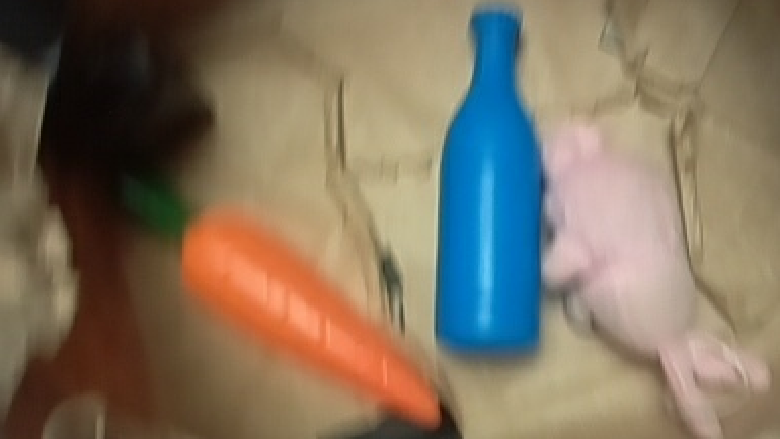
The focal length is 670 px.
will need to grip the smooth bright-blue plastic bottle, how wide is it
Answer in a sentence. Edge to edge, the smooth bright-blue plastic bottle spans 3.1 centimetres.
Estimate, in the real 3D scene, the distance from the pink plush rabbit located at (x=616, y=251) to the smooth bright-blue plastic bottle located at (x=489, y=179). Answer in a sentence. Measured point to point, the pink plush rabbit located at (x=616, y=251) and the smooth bright-blue plastic bottle located at (x=489, y=179) are 4.4 centimetres apart.
